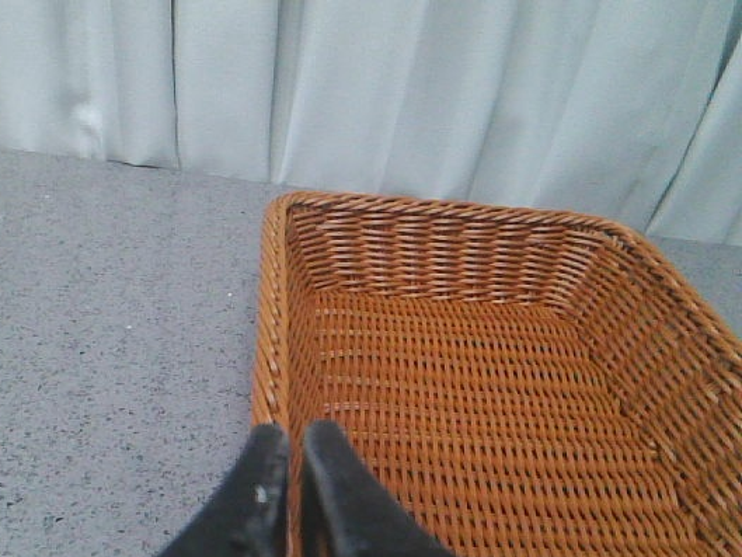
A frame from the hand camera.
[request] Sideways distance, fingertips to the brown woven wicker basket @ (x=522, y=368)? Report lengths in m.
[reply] right: 0.14
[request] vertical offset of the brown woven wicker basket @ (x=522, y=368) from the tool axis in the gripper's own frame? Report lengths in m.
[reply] down: 0.10
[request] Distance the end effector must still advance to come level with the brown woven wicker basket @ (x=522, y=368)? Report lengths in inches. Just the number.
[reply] 10
